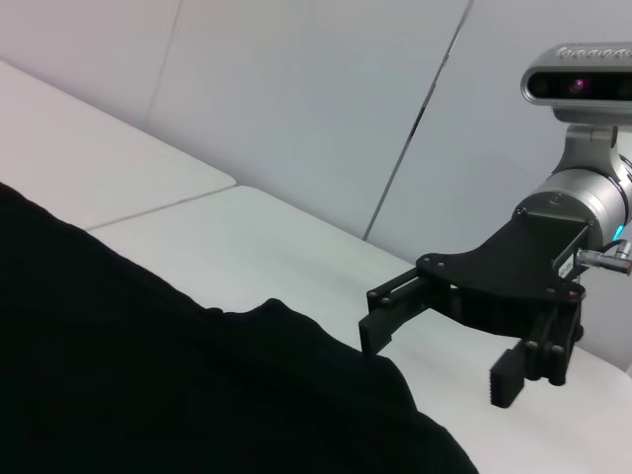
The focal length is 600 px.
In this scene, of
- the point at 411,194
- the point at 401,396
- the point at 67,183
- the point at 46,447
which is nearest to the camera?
the point at 46,447

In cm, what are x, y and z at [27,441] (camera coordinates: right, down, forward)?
(-15.0, 10.8, 32.4)

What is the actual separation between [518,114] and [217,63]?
0.423m

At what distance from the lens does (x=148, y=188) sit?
28.48 inches

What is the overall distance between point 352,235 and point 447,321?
223mm

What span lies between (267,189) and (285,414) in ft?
1.710

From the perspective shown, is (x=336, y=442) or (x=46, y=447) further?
(x=336, y=442)

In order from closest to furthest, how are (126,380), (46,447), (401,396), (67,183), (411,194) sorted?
(46,447), (126,380), (401,396), (67,183), (411,194)

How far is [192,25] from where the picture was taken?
87.1 centimetres

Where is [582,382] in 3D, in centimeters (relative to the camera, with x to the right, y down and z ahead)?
(30.5, 16.0, 68.1)

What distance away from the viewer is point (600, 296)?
2.582ft

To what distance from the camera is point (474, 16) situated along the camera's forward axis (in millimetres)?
761

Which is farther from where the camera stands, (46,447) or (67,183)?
(67,183)

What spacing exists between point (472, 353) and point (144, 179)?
0.436m

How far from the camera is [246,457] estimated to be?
0.371 metres

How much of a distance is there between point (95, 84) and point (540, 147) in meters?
0.659

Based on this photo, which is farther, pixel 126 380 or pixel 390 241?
pixel 390 241

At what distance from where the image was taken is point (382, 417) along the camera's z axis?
1.478 ft

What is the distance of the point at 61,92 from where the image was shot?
0.937 metres

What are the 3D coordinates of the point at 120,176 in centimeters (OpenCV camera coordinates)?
(-22.6, -7.7, 72.6)

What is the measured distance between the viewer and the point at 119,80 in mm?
925

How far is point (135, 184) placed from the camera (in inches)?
28.39

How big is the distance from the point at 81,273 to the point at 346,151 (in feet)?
1.505
